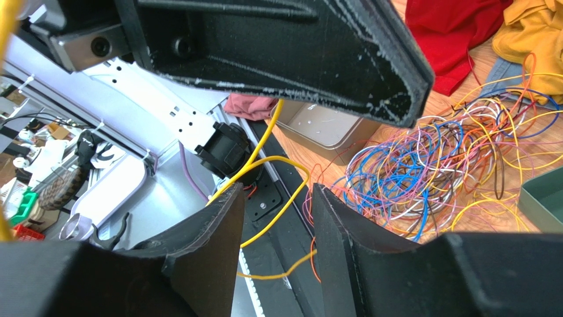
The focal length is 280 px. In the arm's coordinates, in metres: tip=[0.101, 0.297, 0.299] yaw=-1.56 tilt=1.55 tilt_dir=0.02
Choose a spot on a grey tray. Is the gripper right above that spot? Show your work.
Grey tray: at (325, 129)
Spot straight below the gripper: (276, 190)
Offset right in the image ≈ -0.052 m (as if seen from straight overhead; perspective puts the point's pixel right of the landing spot)
Offset up in the image ≈ 0.303 m
Image right, in the arm's axes = (cos(yaw), sin(yaw)) = (cos(-1.56), sin(-1.56)) = (0.011, -1.000)
Image up, in the arm's axes = (-sin(yaw), cos(yaw)) = (1.000, 0.011)
Move = offset right × image right + offset up × image up = -0.052 × (0.011, -1.000) + 0.303 × (1.000, 0.011) = (0.302, 0.055) m
Goal = tip + move = (0.101, 0.297) + (0.302, 0.055) = (0.403, 0.352) m
Distance to move = √(0.302² + 0.055²) = 0.307 m
Lined up (within 0.02 m)? 0.307 ≥ 0.02, so no
